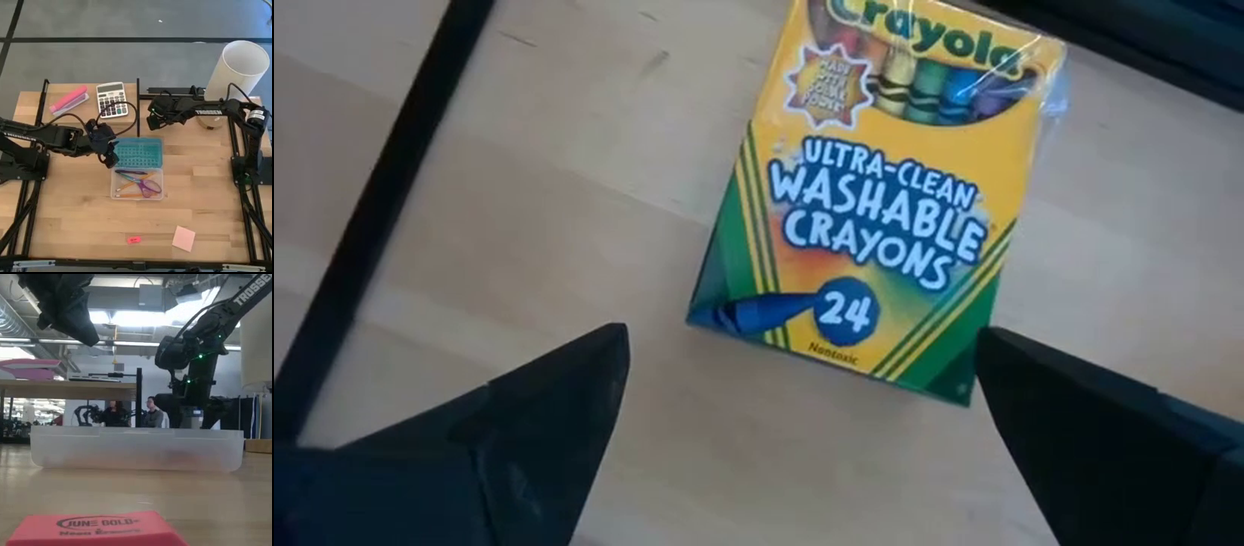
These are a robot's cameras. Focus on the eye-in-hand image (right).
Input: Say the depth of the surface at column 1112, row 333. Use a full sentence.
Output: The surface at column 1112, row 333 sits 6.0 inches from the camera.
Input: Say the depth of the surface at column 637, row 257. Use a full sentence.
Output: The surface at column 637, row 257 sits 5.7 inches from the camera.
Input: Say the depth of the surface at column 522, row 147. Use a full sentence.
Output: The surface at column 522, row 147 sits 5.7 inches from the camera.
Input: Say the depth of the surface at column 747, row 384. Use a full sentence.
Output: The surface at column 747, row 384 sits 5.7 inches from the camera.
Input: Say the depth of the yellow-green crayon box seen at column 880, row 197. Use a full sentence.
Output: The yellow-green crayon box seen at column 880, row 197 sits 4.7 inches from the camera.
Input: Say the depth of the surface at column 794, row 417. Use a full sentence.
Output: The surface at column 794, row 417 sits 5.6 inches from the camera.
